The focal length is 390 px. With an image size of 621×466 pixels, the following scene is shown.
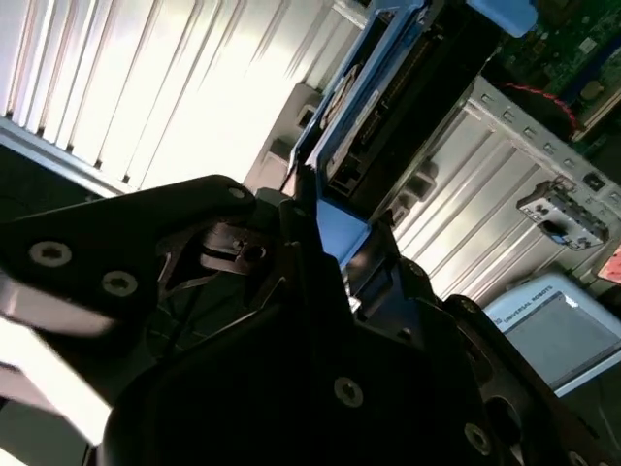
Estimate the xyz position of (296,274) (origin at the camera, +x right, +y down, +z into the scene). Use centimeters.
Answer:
(-0.3, 1.0, 8.8)

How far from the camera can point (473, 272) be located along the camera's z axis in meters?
0.555

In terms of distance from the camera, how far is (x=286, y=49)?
426 mm

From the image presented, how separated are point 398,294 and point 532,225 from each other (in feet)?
1.610

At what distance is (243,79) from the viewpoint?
44.4cm

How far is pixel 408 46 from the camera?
12.6 centimetres

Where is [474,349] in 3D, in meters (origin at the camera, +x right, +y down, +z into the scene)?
(0.047, 0.034, 0.109)

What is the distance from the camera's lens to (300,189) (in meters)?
0.130

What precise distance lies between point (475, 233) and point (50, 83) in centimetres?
57.4

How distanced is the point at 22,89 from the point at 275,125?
0.312 metres

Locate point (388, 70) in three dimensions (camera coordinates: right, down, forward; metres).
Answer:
(0.027, -0.055, 0.131)

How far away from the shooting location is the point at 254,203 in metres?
0.109

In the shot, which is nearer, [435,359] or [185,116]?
[435,359]

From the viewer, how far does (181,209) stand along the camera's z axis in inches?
3.57

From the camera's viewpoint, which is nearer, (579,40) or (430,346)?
(430,346)

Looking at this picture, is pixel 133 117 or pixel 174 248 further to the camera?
pixel 133 117

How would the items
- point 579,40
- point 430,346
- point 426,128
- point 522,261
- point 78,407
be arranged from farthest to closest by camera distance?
point 522,261 > point 579,40 > point 426,128 > point 430,346 > point 78,407

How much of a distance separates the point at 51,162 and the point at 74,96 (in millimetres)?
101

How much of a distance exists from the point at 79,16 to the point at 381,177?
458 mm

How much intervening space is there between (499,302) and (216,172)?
429 millimetres

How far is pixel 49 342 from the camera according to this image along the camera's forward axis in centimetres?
6.3

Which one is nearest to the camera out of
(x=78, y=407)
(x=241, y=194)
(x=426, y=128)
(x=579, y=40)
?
(x=78, y=407)

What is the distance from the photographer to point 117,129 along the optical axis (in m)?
0.481
